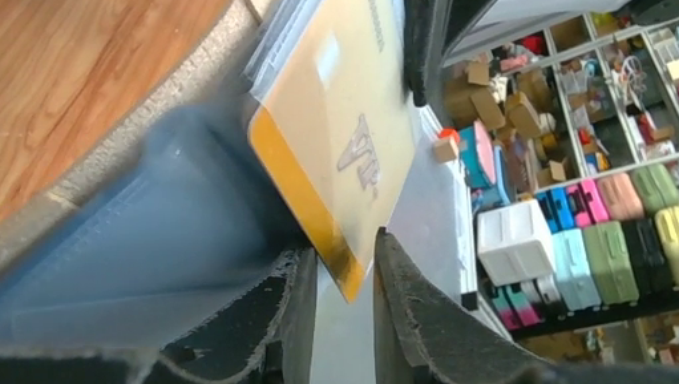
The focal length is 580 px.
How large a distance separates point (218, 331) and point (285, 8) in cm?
6.6

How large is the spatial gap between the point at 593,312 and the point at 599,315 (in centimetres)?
4.8

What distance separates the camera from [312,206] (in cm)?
13.1

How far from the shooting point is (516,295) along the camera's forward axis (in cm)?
418.0

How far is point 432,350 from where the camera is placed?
75 millimetres

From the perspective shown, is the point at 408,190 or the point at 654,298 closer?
the point at 408,190

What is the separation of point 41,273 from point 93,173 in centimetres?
1.8

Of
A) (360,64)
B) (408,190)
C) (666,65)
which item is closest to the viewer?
(360,64)

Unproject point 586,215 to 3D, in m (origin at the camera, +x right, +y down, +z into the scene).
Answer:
(1.851, 0.178, 4.264)

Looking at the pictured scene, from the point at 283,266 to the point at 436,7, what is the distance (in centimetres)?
9.1

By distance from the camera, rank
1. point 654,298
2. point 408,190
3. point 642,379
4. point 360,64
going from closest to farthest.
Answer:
point 642,379 < point 360,64 < point 408,190 < point 654,298

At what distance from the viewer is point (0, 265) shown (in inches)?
3.60

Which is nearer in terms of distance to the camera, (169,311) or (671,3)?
(169,311)

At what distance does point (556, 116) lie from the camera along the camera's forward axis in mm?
4984

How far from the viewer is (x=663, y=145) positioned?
447.2cm

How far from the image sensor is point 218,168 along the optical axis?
0.115 m

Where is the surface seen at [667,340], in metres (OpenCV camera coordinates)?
(2.415, 1.095, 4.188)

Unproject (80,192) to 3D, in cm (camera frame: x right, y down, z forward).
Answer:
(-4.3, 0.0, 9.7)

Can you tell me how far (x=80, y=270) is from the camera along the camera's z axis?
10.1 centimetres

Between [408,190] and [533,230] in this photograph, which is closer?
[408,190]

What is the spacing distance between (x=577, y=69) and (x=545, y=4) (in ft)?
16.634

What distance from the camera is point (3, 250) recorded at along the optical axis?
3.62 inches

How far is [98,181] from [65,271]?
0.054ft
